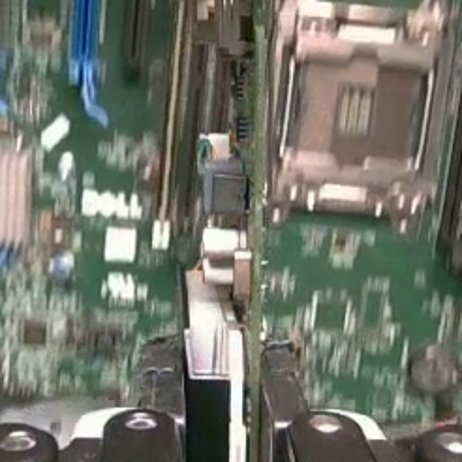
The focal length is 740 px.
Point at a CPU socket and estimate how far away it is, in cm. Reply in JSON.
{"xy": [359, 70], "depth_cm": 31.0}
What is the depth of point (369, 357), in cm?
33.6
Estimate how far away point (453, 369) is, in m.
0.333
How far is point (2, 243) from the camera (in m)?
0.319
